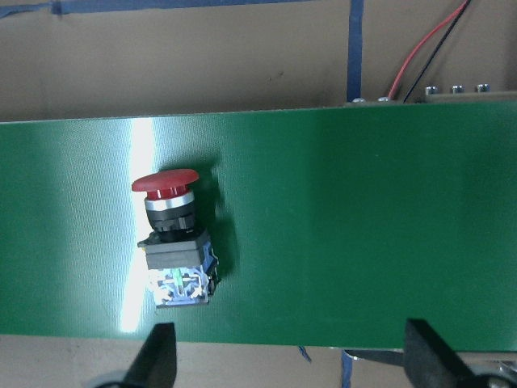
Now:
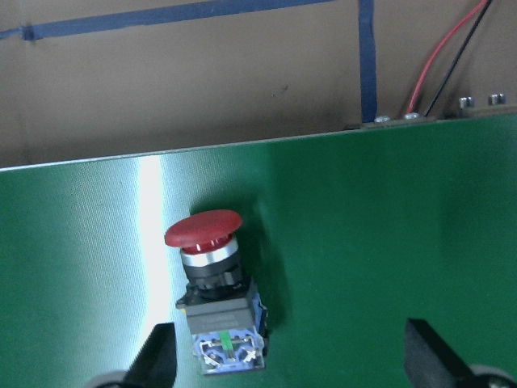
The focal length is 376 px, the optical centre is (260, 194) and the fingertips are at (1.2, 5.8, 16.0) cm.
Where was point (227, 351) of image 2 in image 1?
[178, 287]
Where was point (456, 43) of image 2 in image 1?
[432, 44]
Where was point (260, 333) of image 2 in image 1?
[207, 273]
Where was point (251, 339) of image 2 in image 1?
[198, 277]
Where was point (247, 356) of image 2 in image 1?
[194, 292]
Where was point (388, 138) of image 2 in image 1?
[356, 116]
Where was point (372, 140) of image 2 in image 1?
[340, 117]
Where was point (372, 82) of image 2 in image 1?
[358, 74]
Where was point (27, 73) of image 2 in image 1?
[53, 43]
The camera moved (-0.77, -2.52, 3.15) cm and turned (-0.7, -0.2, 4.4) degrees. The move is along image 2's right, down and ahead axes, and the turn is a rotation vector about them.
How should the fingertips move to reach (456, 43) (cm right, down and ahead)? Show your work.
Match in image 1: (432, 44)
Lens distortion: small
Corrected for the turn = (432, 44) rotated by (0.7, 0.2, -4.4) degrees = (422, 25)
Parallax in x = 422 - 456 = -34 px
Pixels from centre = 422 - 260 = 162 px
Depth = (focal length * move right - pixels from centre * move ahead) / parallax = (376 * (-0.77) - 162 * 3.15) / (-34) = (-289.52 - 510.3) / (-34) = -799.82 / (-34) = 23.5 cm
Right of the camera = (x - centre x) * depth / focal length = (456 - 260) * 23.5 / 376 = 12.2 cm
Down from the camera = (y - centre y) * depth / focal length = (43 - 194) * 23.5 / 376 = -9.4 cm
Offset = (right, down, depth) - fingertips = (12.2, -9.4, 23.5) - (1.2, 5.8, 16.0) = (11.0, -15.2, 7.5) cm
Between the fingers? no
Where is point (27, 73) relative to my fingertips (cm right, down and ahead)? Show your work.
Match in image 1: (53, 43)
Lens distortion: small
Corrected for the turn = (53, 43) rotated by (0.7, 0.2, -4.4) degrees = (43, 54)
Parallax in y = 54 - 73 = -19 px
Pixels from centre = 54 - 194 = -140 px
Depth = (focal length * move down - pixels from centre * move ahead) / parallax = (376 * (-2.52) - (-140) * 3.15) / (-19) = (-947.52 - (-441)) / (-19) = -506.52 / (-19) = 26.7 cm
Right of the camera = (x - centre x) * depth / focal length = (27 - 260) * 26.7 / 376 = -16.5 cm
Down from the camera = (y - centre y) * depth / focal length = (73 - 194) * 26.7 / 376 = -8.6 cm
Offset = (right, down, depth) - fingertips = (-16.5, -8.6, 26.7) - (1.2, 5.8, 16.0) = (-17.7, -14.4, 10.7) cm
Between the fingers? no
